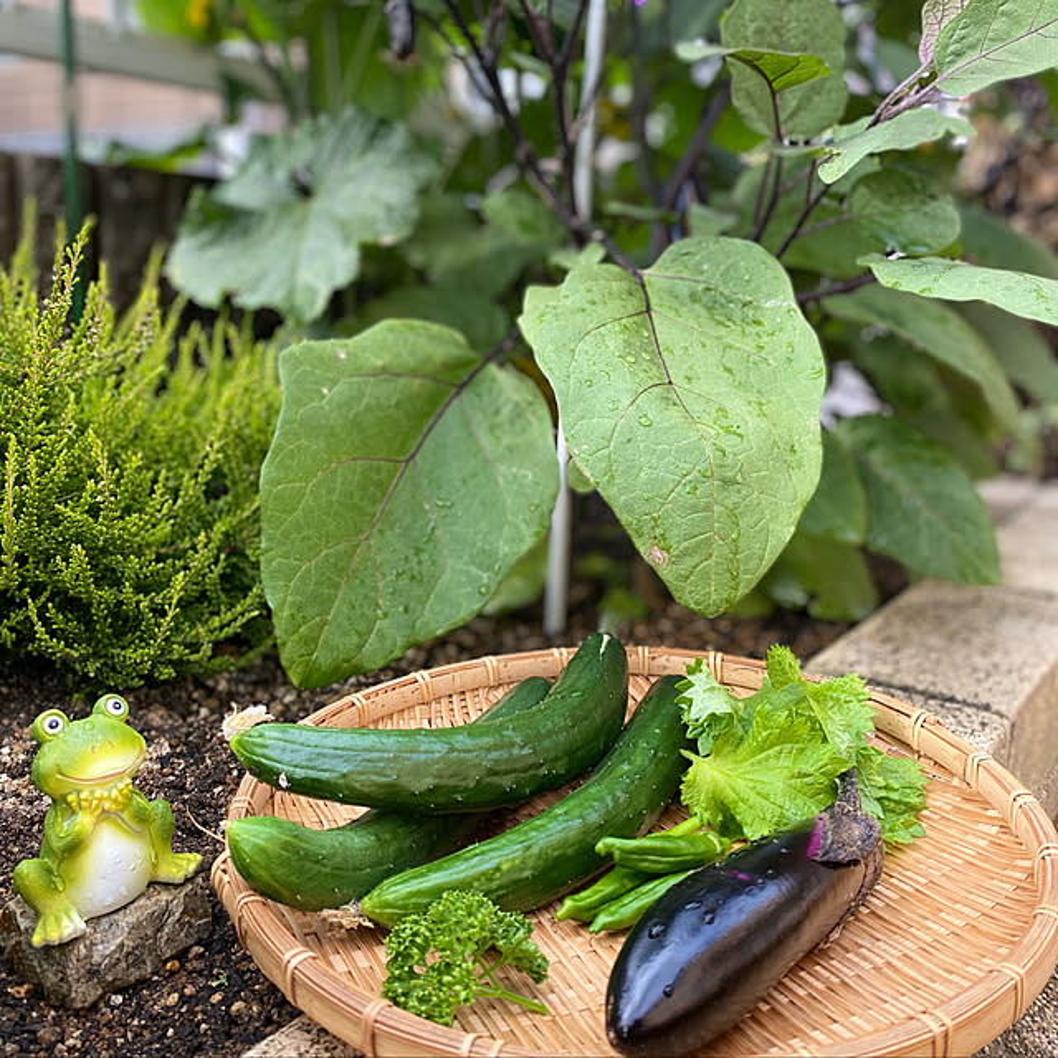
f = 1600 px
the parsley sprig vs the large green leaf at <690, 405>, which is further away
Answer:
the large green leaf
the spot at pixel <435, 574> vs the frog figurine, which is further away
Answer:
the spot at pixel <435, 574>
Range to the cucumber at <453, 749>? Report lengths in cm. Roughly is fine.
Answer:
78 centimeters
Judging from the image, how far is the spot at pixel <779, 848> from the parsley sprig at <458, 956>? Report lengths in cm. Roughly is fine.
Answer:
16 centimeters
